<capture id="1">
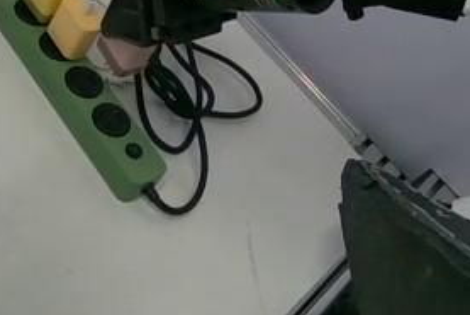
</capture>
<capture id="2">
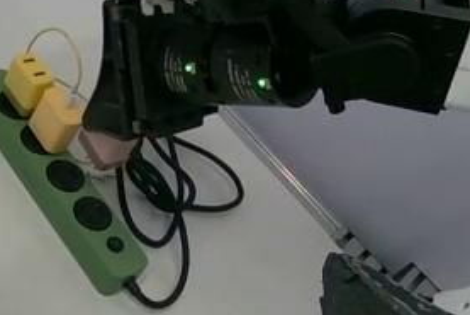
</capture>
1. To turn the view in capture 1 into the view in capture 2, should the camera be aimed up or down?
up
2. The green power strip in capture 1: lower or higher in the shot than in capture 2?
higher
